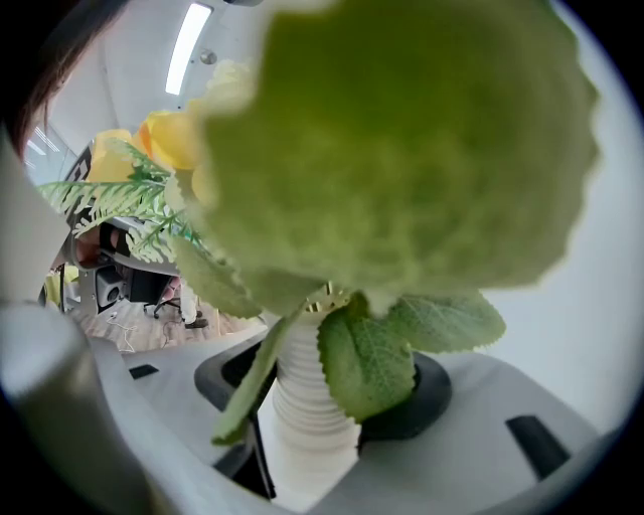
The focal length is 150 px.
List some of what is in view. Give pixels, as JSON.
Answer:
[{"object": "white ribbed vase", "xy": [303, 403]}]

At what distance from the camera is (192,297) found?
140.7 centimetres
